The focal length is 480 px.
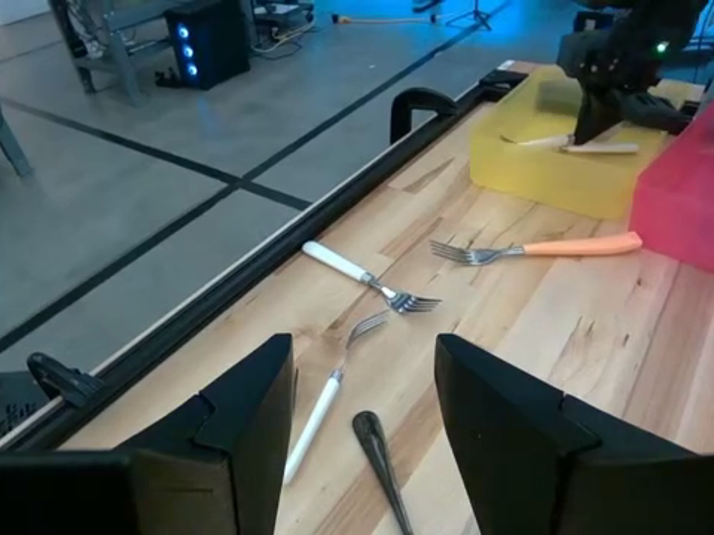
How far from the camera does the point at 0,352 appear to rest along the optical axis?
1.501 metres

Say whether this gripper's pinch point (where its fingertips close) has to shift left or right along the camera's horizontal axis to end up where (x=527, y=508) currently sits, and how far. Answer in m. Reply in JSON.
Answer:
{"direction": "right", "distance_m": 0.023}

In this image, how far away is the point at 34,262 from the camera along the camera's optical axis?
1.858 m

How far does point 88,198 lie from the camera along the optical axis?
7.208ft

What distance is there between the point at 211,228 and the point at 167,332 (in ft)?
5.286

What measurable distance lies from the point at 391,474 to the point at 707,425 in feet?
0.725

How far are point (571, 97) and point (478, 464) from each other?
2.398ft

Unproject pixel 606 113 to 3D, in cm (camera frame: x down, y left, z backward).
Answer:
(-17.7, -28.5, -57.5)

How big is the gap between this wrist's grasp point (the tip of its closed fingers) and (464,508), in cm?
24.8

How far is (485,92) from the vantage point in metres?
0.772

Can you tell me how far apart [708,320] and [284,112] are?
2.625 m

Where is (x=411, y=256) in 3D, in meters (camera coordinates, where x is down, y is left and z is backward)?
(-0.011, -0.054, -0.501)

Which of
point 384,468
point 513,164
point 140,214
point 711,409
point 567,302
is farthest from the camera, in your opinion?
point 140,214

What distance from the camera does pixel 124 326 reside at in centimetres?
155.9

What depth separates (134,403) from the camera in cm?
37.6

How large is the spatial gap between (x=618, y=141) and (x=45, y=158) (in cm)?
285.7

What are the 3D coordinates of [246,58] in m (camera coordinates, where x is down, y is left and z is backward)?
(-1.431, 0.765, -3.248)

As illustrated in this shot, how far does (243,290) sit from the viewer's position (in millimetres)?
468

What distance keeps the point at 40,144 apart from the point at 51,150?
5.92 inches

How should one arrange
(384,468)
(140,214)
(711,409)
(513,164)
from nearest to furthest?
(384,468) < (711,409) < (513,164) < (140,214)

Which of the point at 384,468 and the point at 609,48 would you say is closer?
the point at 384,468

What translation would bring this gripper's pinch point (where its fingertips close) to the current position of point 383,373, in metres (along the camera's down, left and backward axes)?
(0.066, -0.018, -0.282)

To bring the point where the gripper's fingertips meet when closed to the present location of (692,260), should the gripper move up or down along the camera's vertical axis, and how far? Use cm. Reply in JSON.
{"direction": "up", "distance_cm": 2.6}

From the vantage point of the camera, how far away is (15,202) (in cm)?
221.8

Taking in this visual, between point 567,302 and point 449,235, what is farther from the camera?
point 449,235

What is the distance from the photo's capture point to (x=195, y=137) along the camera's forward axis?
2611 mm

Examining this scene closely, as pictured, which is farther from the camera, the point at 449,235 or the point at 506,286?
the point at 449,235
